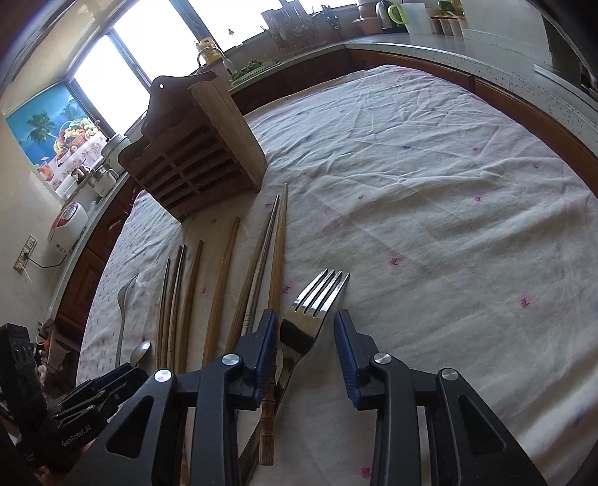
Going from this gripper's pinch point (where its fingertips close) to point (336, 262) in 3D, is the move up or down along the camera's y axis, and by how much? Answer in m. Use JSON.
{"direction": "up", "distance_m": 0.033}

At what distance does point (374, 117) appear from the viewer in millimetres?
244

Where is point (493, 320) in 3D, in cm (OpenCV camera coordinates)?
(10.0, 3.3, 8.7)

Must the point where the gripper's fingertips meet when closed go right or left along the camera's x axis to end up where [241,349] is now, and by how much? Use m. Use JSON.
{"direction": "left", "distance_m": 0.027}

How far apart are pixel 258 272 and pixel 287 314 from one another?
56mm

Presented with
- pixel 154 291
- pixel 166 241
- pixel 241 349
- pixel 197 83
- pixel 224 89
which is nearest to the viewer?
pixel 241 349

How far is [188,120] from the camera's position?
0.171 meters

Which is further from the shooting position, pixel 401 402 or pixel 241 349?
pixel 241 349

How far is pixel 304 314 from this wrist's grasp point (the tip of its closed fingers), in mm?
7

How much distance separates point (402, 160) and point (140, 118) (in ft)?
7.496

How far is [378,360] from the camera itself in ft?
0.251

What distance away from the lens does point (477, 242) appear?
11.4cm

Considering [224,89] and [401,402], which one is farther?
[224,89]

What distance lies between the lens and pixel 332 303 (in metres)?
0.136

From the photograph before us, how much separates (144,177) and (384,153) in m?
0.277

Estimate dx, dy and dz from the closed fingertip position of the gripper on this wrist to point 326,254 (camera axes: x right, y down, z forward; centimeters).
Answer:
(1.5, -3.8, 2.9)

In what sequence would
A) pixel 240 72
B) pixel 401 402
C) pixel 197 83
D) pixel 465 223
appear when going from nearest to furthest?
1. pixel 401 402
2. pixel 465 223
3. pixel 197 83
4. pixel 240 72

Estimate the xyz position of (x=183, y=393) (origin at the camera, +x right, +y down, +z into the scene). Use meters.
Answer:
(-0.042, 0.048, 0.062)

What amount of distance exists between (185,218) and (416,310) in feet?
0.992

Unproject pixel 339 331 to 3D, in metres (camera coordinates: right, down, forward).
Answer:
(0.017, 0.036, 0.106)

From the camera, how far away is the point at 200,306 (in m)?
0.182

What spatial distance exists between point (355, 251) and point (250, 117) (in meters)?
0.438

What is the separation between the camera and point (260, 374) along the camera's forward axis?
0.248ft

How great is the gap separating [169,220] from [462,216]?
1.224ft

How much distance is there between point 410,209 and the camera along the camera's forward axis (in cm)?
14.9

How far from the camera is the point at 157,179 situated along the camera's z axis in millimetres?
230

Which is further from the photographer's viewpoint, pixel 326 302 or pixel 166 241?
pixel 166 241
